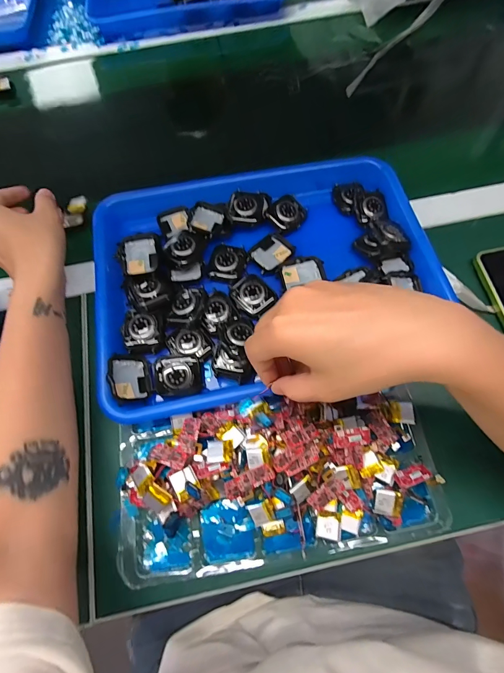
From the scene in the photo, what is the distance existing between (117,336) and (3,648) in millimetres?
213

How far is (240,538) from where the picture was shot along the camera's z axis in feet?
0.932

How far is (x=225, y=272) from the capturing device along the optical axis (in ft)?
1.151

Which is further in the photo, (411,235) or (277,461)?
(411,235)

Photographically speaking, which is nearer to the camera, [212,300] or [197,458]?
[197,458]

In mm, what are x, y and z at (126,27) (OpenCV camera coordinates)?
(-198, -485, 548)

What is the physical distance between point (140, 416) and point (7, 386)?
0.098m

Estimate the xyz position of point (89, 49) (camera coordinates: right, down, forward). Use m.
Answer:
(-0.252, -0.445, 0.541)

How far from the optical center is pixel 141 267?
1.126ft

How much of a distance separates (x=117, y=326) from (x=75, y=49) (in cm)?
52.1

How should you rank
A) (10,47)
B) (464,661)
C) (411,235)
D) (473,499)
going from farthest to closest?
(10,47) > (411,235) > (473,499) > (464,661)

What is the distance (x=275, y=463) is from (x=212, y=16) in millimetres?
650

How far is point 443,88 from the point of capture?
83.1 centimetres

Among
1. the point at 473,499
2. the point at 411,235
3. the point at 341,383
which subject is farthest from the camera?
the point at 411,235

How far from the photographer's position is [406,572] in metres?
0.433

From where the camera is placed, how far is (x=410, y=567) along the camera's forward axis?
0.435 meters

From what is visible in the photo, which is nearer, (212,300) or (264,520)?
(264,520)

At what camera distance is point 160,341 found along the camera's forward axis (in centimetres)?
32.3

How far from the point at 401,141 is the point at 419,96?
0.107 metres

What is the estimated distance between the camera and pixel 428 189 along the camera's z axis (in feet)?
3.244

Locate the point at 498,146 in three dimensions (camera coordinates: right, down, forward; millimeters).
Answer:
(575, -442, 812)

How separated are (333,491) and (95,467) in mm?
209

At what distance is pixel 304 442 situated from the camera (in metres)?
0.272
